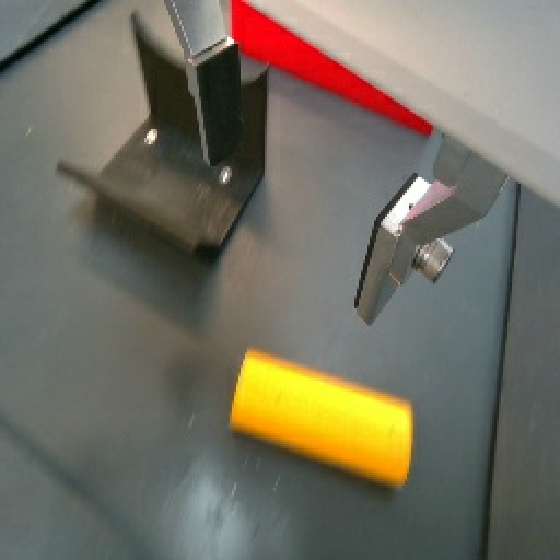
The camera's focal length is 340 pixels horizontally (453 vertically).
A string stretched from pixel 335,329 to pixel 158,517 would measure 139 millimetres.
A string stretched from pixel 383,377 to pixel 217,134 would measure 154 millimetres.
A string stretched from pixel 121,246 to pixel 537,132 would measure 260 millimetres.
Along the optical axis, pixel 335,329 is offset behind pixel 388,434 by 53 millimetres.
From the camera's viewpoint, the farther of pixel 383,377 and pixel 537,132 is pixel 383,377.
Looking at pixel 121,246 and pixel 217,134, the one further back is pixel 121,246.
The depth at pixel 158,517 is 184 millimetres.
